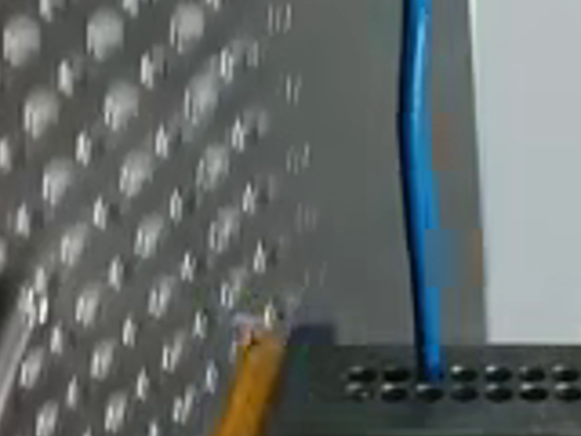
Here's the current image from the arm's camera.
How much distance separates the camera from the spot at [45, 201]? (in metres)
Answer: 0.30 metres
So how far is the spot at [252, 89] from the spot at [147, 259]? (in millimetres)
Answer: 59 millimetres
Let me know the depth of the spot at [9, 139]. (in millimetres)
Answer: 296 millimetres
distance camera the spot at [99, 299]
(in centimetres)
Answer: 32 centimetres
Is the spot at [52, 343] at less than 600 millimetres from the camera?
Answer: Yes
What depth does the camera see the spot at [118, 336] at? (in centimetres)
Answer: 33 centimetres
